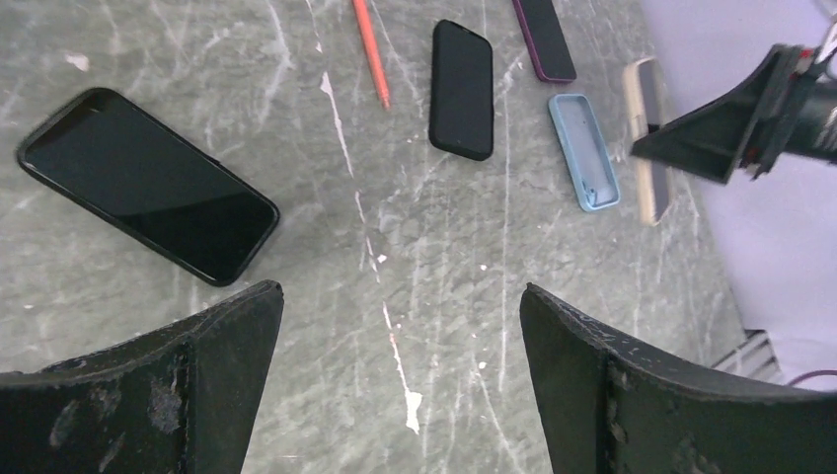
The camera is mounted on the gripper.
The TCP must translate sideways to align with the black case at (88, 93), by 21.5cm left.
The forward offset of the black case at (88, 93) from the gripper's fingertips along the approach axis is 17.0cm.
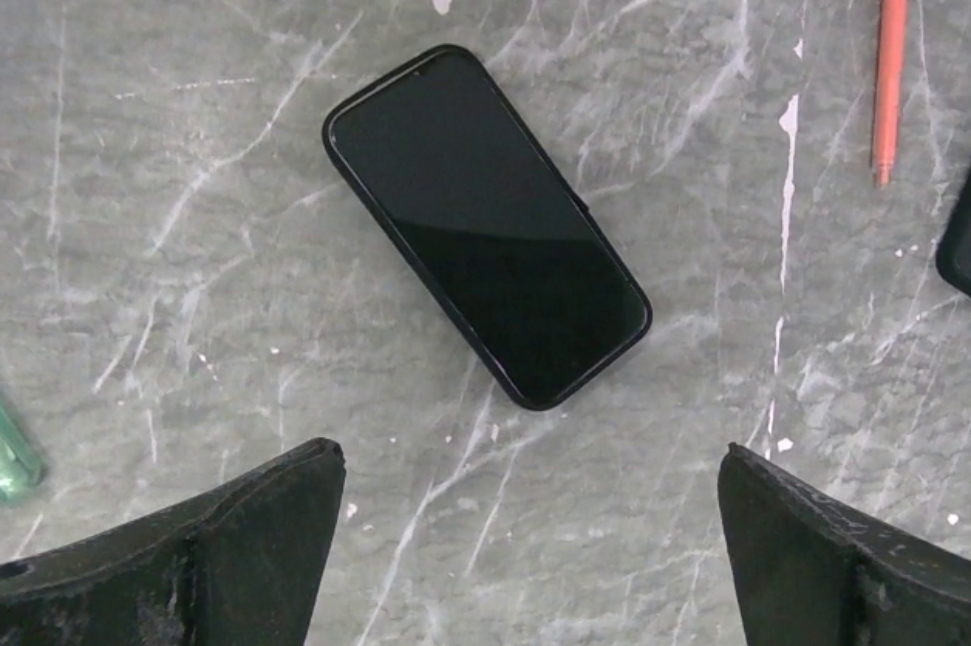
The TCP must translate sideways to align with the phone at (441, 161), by 4.3cm left.
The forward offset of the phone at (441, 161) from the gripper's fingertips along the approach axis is 16.2cm.
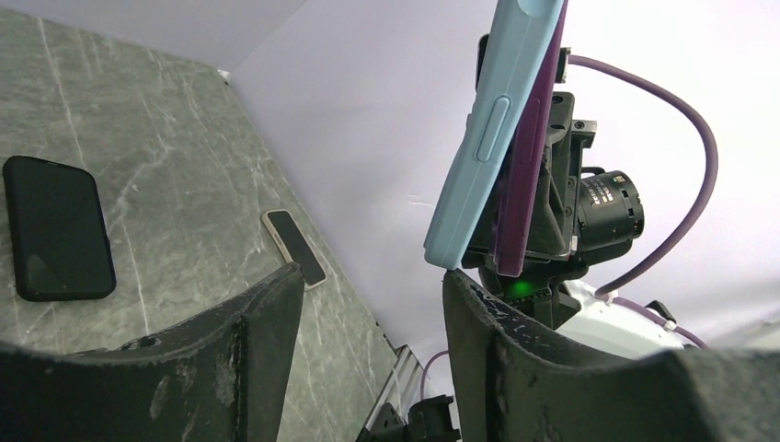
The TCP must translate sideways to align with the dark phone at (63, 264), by 29.6cm left.
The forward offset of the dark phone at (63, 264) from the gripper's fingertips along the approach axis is 11.6cm.
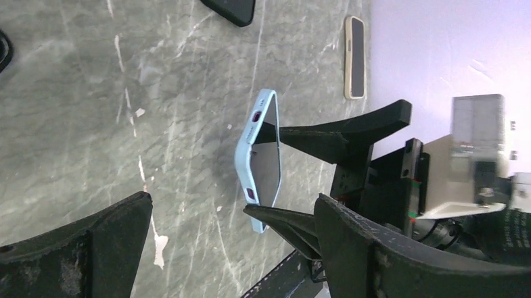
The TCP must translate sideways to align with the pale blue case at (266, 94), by 2.3cm right.
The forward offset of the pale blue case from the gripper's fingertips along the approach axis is 10.5cm.
